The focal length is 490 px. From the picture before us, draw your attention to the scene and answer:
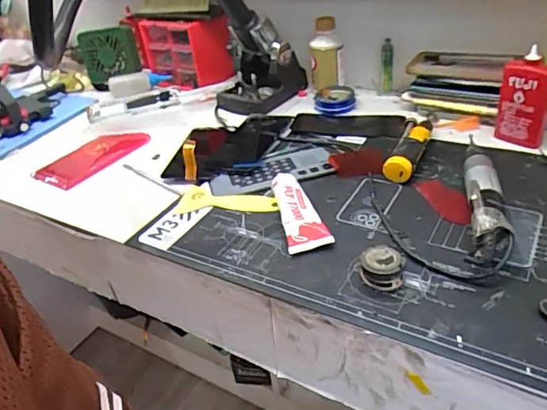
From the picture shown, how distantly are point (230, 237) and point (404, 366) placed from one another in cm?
21.2

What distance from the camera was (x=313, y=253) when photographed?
0.475 metres

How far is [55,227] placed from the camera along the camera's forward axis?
0.571m

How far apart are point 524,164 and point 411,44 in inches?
10.70

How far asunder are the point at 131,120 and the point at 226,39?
0.602ft

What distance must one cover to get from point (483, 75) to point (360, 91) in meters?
0.201

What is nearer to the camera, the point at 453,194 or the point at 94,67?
the point at 453,194

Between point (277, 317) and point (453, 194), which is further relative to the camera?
point (453, 194)

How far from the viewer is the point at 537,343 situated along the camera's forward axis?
14.62 inches

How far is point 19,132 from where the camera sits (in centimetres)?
72.0

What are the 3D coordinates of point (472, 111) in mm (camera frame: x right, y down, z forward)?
(267, -126, 651)

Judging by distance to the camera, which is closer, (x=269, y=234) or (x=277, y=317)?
(x=277, y=317)

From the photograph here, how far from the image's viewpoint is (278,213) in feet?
1.736

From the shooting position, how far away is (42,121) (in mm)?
755

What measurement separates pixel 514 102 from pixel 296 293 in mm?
371

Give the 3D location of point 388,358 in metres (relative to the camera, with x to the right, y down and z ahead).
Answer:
(0.095, 0.127, 0.401)

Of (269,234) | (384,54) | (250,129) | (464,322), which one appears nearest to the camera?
(464,322)

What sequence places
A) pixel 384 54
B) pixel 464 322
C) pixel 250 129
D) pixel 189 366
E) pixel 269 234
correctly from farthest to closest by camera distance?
pixel 189 366 > pixel 250 129 > pixel 384 54 > pixel 269 234 > pixel 464 322

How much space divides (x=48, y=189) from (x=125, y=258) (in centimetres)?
25.5

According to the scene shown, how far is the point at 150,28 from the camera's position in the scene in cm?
75.9

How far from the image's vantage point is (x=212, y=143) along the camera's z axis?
90.3 cm

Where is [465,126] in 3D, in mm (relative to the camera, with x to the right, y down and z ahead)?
(263, -108, 665)

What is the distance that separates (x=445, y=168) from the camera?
580 millimetres
